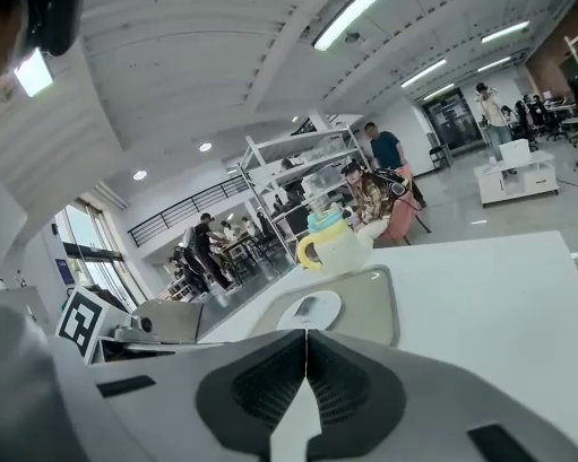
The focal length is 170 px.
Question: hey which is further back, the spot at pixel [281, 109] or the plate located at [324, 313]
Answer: The spot at pixel [281, 109].

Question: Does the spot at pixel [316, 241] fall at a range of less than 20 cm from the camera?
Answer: No.

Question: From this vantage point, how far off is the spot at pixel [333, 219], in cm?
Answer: 41.4 cm.

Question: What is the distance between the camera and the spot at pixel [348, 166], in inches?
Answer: 67.1 in.

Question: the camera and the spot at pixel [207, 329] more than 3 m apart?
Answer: No.

